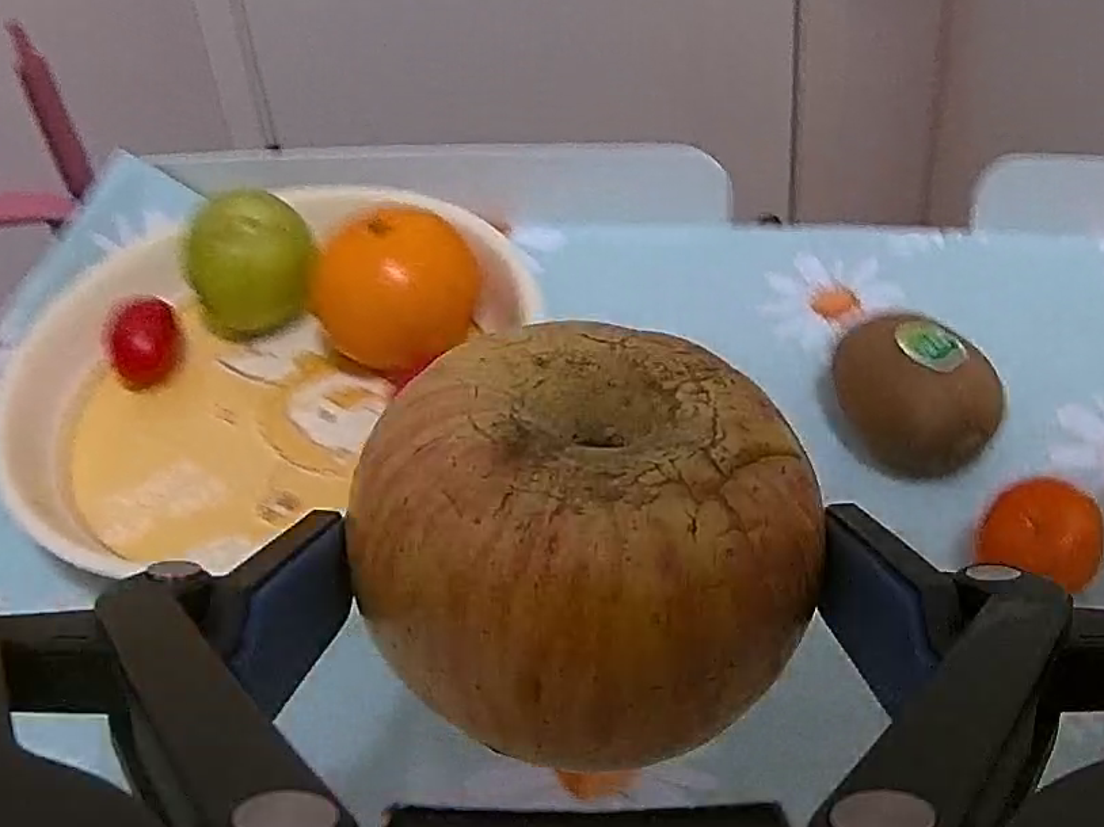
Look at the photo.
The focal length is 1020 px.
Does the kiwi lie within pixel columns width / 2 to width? yes
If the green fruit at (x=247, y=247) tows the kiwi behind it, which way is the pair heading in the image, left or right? left
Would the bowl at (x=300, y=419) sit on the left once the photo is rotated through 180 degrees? no
